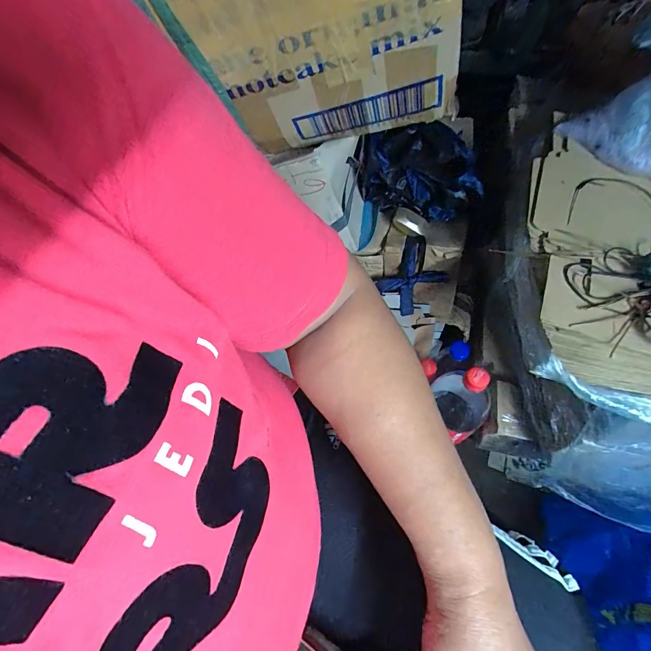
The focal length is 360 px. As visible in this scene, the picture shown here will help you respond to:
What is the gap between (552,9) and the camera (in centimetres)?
61.9

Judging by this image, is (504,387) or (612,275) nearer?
(612,275)

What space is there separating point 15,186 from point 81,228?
18 millimetres

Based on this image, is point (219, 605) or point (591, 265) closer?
point (219, 605)

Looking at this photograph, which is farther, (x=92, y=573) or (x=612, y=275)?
(x=612, y=275)

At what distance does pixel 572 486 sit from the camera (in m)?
0.492

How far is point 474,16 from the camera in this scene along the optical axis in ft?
2.028

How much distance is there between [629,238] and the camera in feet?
1.225

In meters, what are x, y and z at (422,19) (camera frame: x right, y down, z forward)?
(0.081, -0.256, 0.300)

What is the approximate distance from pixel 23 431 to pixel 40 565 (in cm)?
3.9

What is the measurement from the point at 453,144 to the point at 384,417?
37.2 centimetres

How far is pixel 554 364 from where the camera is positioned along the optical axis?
34.0cm

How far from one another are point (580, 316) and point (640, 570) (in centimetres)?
36.1

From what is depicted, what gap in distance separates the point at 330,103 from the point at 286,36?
0.075 m

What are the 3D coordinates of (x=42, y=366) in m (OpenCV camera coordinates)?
(-0.086, 0.012, 0.109)

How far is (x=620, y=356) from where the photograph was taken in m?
0.323

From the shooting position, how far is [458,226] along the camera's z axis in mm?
514

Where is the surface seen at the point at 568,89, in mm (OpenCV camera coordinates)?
(384, -372, 566)

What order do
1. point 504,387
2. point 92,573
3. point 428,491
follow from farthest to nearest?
point 504,387
point 428,491
point 92,573

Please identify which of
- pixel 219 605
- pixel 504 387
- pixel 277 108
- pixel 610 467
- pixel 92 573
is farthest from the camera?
pixel 504 387

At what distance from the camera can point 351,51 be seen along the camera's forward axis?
323 mm

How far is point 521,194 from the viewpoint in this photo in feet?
1.444

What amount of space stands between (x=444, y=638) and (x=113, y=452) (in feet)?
0.667
